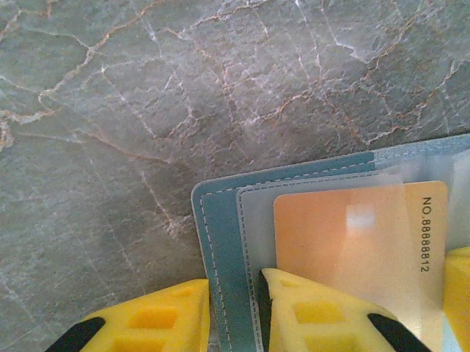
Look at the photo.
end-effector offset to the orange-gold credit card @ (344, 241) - 1.4 in right; 0.5 in up; 0.2 in forward
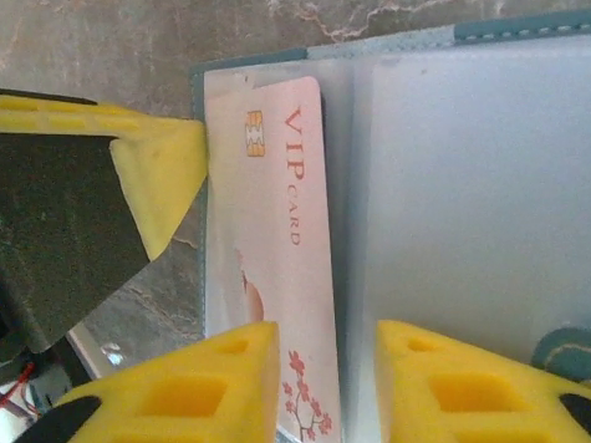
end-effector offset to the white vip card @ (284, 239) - 0.4 in left; 0.1 in up; 1.2 in forward
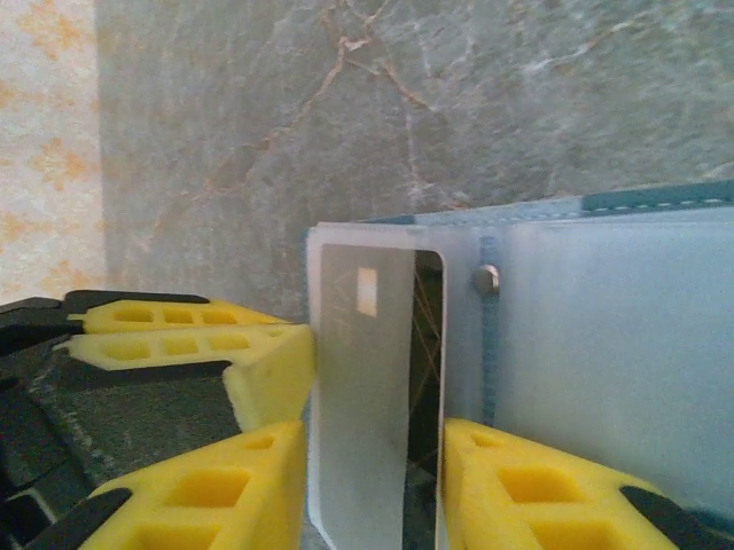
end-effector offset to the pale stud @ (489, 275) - 0.9 in right; 1.3 in up; 0.4 in forward
